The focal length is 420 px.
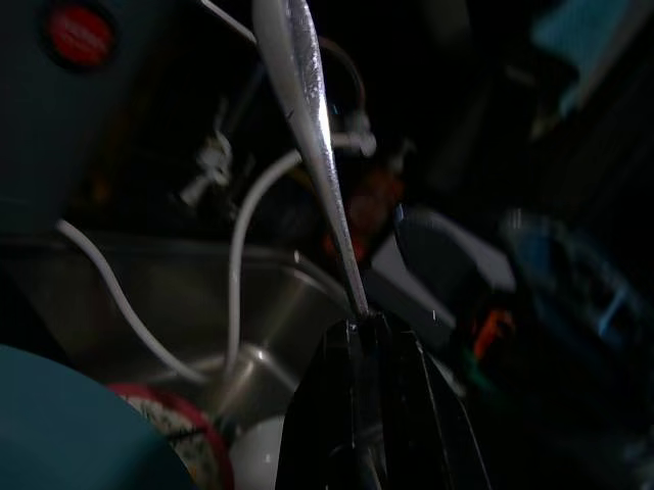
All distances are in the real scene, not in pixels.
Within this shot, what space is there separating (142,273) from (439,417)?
46.6 centimetres

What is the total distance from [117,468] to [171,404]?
369mm

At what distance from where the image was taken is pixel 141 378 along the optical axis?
520mm

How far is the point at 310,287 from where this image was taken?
28.30 inches

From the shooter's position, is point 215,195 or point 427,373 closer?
point 427,373

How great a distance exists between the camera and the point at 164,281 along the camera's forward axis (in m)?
0.50

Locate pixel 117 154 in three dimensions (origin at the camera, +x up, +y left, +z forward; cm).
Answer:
(8.7, 21.9, 41.7)

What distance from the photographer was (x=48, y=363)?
19.7cm

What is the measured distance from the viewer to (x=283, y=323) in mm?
711

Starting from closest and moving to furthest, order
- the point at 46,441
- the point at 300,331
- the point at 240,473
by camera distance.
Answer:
1. the point at 46,441
2. the point at 240,473
3. the point at 300,331

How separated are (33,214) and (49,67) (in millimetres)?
116

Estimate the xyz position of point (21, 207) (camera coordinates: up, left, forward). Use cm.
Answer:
(2.4, 23.5, 30.9)

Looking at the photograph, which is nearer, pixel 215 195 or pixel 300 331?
pixel 215 195

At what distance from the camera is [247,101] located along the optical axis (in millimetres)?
525

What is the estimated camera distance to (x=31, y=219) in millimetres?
320

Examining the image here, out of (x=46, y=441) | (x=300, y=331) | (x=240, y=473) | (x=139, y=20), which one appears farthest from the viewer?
(x=300, y=331)

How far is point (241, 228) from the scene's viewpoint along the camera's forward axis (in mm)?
427

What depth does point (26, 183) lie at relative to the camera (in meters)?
0.30

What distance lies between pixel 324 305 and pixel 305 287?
0.05 m

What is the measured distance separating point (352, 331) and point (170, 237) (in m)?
0.46

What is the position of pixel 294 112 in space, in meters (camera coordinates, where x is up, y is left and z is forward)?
(0.027, 0.008, 0.088)

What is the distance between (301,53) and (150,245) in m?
0.44

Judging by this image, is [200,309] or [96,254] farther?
[200,309]
